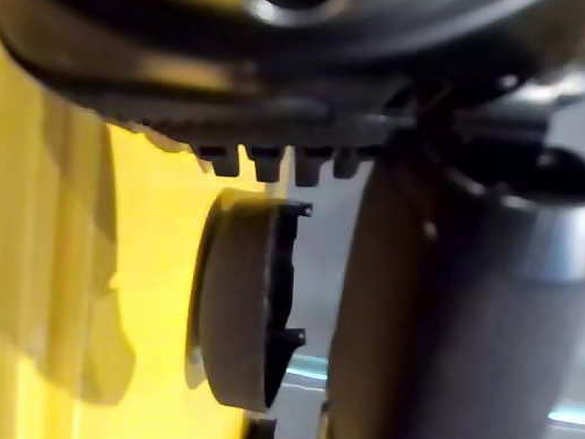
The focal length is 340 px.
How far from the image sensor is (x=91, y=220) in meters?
0.093

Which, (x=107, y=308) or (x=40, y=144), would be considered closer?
(x=40, y=144)

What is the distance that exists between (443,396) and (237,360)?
0.484 feet

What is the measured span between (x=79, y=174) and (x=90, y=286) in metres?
0.032

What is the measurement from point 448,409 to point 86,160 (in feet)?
0.319

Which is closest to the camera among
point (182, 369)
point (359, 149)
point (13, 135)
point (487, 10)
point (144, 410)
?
point (487, 10)

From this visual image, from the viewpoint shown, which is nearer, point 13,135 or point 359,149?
point 13,135

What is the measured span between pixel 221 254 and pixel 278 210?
38mm

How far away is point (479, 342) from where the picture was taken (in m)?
0.049

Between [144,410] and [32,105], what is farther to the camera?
[144,410]

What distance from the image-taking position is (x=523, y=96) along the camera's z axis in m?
0.050

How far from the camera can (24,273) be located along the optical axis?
0.077 metres

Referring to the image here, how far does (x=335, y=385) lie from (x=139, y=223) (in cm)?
8.2

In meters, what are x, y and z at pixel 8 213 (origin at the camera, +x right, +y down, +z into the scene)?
(-0.062, -0.001, 0.073)

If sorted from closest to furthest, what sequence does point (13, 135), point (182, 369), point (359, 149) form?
point (13, 135) < point (359, 149) < point (182, 369)

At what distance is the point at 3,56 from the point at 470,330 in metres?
0.100

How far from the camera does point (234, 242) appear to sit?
17.7 centimetres

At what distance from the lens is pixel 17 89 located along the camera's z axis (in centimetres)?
7.1

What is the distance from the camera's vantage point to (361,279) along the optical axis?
6.5 cm

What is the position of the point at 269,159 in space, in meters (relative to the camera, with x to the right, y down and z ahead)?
(-0.008, -0.020, 0.112)

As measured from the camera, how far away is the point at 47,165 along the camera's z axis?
0.078 meters

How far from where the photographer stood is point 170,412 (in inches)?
6.50

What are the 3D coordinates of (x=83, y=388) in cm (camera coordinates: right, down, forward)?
(-6.2, 5.1, 10.1)
